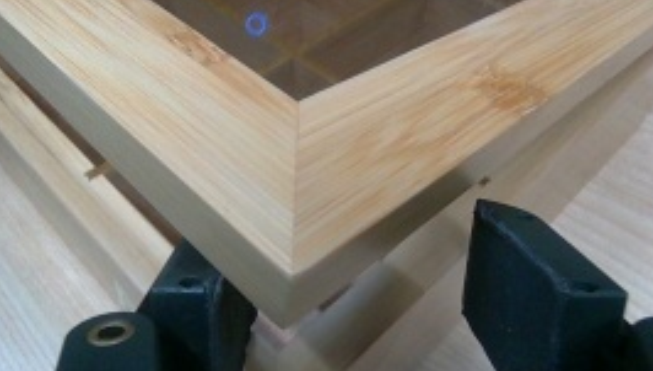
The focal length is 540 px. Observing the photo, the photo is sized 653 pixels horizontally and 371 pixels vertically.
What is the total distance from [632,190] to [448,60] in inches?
6.87

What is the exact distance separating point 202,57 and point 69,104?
24 mm

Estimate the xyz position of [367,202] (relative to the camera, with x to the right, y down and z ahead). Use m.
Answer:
(0.005, 0.002, 0.073)

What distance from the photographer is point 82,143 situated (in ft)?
0.426

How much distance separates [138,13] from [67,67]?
19 mm

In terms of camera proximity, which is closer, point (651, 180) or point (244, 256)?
point (244, 256)

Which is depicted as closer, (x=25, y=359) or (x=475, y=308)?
(x=475, y=308)

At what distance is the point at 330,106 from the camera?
0.086 m

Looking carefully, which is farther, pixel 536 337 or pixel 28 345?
pixel 28 345

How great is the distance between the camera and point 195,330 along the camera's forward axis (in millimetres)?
70

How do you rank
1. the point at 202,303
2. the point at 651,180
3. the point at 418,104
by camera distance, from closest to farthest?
the point at 202,303
the point at 418,104
the point at 651,180

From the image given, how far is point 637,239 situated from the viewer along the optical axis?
21.7cm

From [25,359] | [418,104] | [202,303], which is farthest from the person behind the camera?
[25,359]

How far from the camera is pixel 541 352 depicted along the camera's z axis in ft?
0.246

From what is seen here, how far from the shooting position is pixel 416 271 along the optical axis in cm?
10.3

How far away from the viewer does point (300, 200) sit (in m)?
0.072

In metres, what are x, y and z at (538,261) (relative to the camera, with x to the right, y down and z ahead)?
(0.031, 0.011, 0.077)

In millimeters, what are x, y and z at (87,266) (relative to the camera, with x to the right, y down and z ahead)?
(-88, 30, 192)

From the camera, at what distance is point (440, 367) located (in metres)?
0.178

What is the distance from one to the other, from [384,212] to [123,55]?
52mm

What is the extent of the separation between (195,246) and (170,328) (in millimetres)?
14

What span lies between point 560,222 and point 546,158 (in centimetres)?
8.8

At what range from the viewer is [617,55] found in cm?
12.0
